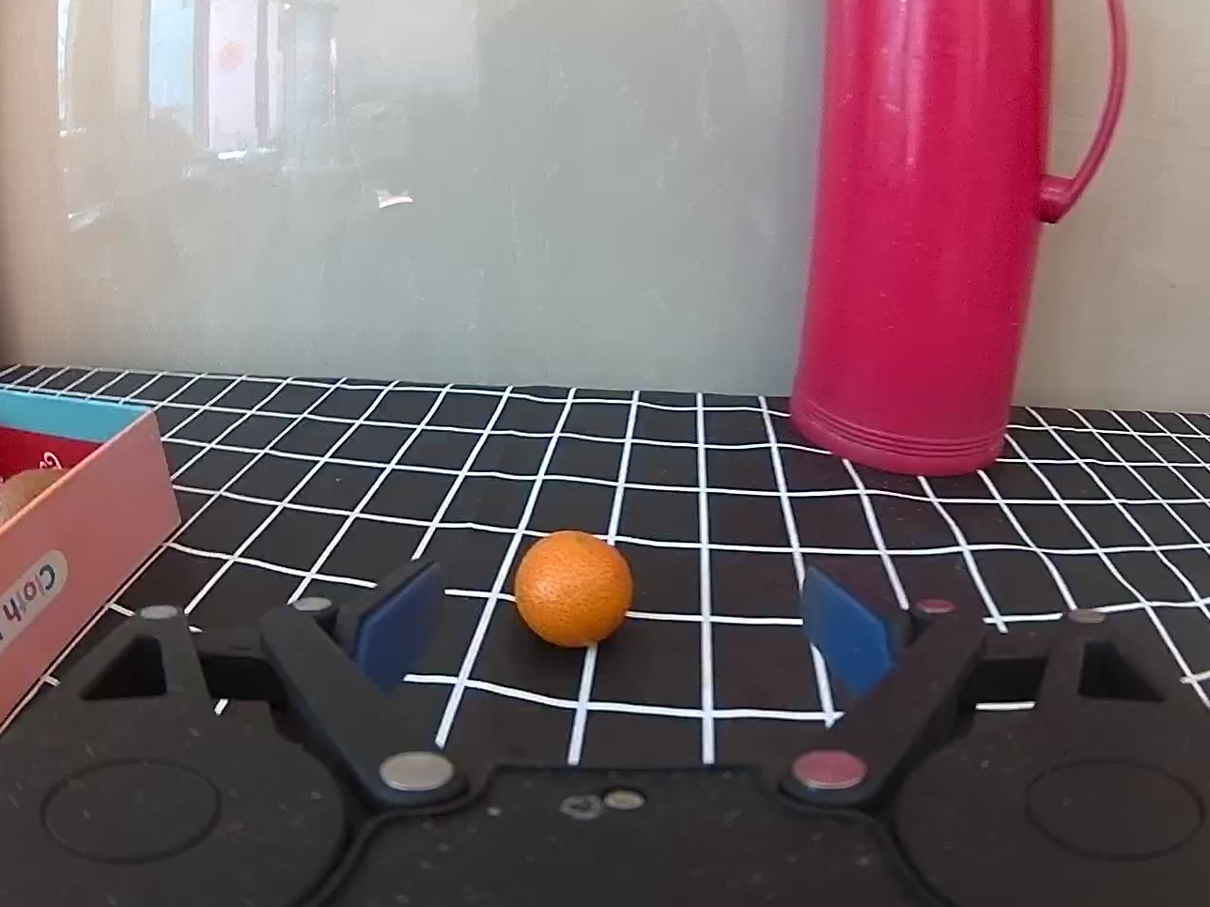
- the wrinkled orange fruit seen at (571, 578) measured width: 38mm
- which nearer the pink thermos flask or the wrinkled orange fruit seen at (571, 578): the wrinkled orange fruit
